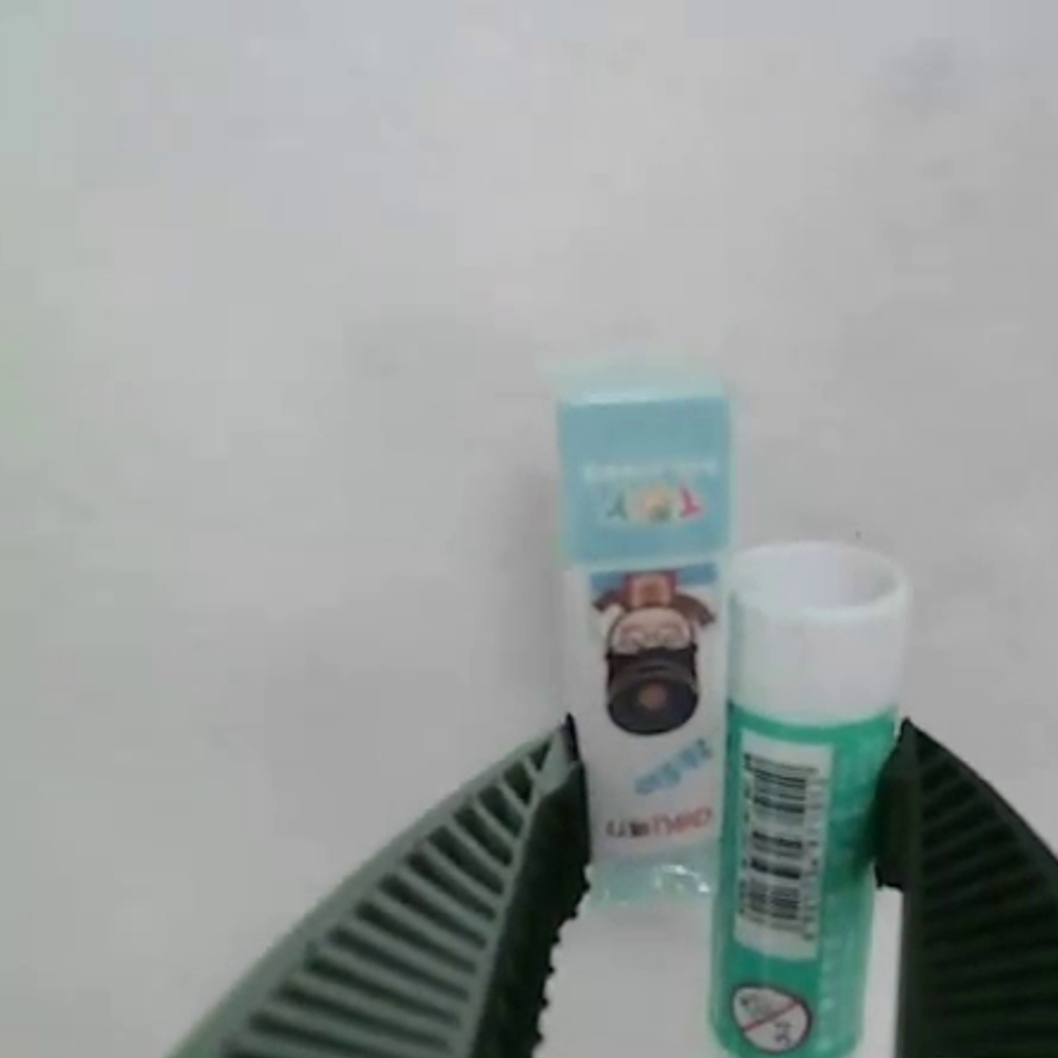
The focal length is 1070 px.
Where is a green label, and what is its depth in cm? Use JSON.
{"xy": [797, 833], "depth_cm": 11.9}
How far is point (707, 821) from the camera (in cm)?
12.6
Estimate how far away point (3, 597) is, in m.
0.153
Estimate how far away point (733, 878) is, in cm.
12.5
